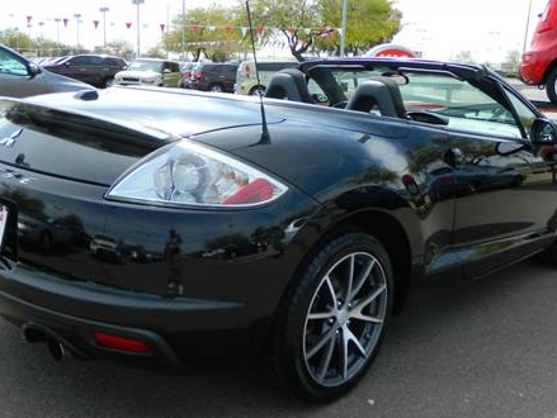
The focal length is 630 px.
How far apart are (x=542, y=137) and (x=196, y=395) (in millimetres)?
2539

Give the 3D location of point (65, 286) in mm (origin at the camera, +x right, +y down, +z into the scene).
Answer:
(-695, 254, 2041)

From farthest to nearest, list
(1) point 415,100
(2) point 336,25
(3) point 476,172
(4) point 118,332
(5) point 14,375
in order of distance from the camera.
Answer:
(2) point 336,25 → (1) point 415,100 → (3) point 476,172 → (5) point 14,375 → (4) point 118,332

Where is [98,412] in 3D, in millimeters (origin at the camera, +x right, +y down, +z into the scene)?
(-698, 788, 2422)

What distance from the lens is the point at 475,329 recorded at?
11.1 feet

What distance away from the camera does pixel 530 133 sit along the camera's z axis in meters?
3.78

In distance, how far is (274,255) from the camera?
82.8 inches

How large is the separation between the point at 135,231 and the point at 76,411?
0.89 meters

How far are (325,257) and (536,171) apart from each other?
2.03m

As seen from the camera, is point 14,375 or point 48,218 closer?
point 48,218

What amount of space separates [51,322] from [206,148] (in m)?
0.77

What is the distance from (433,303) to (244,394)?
157 centimetres

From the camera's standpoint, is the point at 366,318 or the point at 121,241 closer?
the point at 121,241

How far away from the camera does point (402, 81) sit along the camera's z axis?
3658mm

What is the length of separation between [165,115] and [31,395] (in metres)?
1.24

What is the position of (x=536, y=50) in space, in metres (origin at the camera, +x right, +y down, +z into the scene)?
(3.54, -2.19, 8.74)

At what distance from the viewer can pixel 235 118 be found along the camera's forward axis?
8.19 feet

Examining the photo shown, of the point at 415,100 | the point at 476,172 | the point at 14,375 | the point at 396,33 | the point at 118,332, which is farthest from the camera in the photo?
the point at 396,33

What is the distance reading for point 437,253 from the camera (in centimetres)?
294

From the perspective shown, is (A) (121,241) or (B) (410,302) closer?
(A) (121,241)

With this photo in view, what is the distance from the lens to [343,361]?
2.57 metres

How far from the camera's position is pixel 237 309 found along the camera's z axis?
2.08 meters

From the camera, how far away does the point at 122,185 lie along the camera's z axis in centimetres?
206
